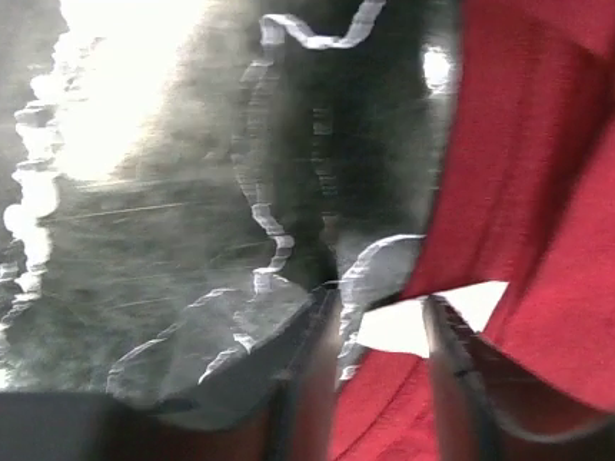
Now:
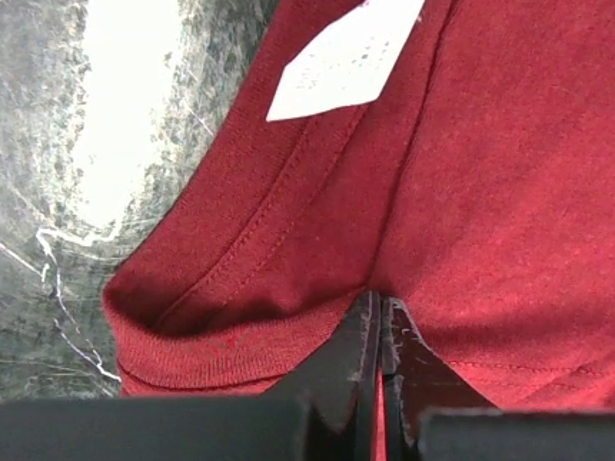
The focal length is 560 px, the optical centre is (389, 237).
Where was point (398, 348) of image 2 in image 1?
on the gripper
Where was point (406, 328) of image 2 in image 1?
on the gripper
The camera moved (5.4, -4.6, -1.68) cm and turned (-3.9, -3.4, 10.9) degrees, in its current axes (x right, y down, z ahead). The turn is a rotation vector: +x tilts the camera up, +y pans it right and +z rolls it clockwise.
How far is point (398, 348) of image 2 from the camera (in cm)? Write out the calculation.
Match in image 1: it moves with the camera, so can't triangulate
Depth ≈ 10.3 cm
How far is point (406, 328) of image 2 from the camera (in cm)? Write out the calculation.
Match in image 1: it moves with the camera, so can't triangulate
Depth ≈ 11.6 cm
